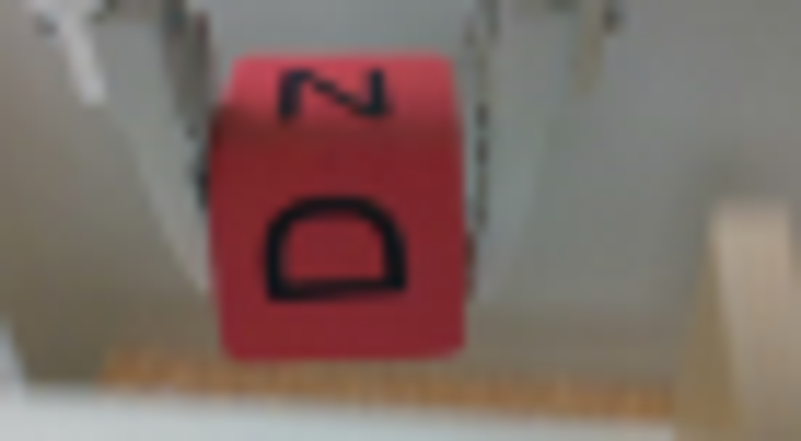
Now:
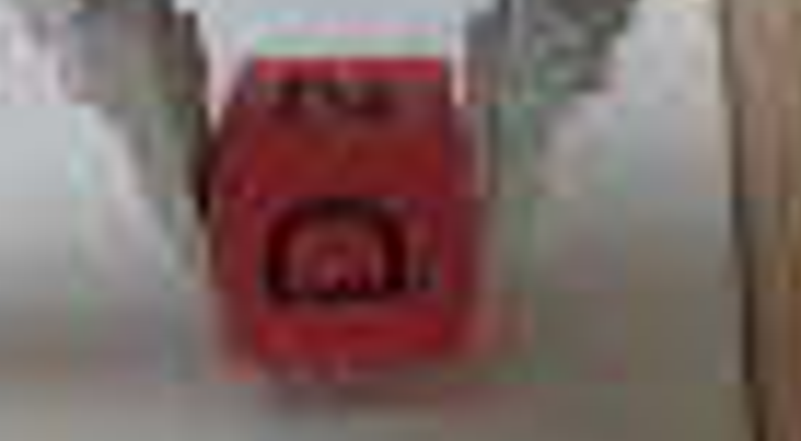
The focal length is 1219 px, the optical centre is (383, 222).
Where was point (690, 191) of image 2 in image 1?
out of view
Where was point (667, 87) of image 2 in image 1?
out of view
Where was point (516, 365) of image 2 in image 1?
out of view
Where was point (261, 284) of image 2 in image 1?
moved
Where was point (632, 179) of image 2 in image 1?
out of view
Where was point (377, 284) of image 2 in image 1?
moved
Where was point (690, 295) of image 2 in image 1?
out of view
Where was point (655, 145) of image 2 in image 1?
out of view
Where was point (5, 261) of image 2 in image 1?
out of view
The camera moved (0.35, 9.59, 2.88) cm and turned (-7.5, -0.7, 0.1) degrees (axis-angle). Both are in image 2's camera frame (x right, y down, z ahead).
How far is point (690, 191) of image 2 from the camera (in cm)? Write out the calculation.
Match in image 1: out of view, so can't triangulate
Depth by eye ≈ 20.7 cm
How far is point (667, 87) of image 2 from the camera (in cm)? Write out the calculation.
Match in image 1: out of view, so can't triangulate
Depth by eye ≈ 22.2 cm
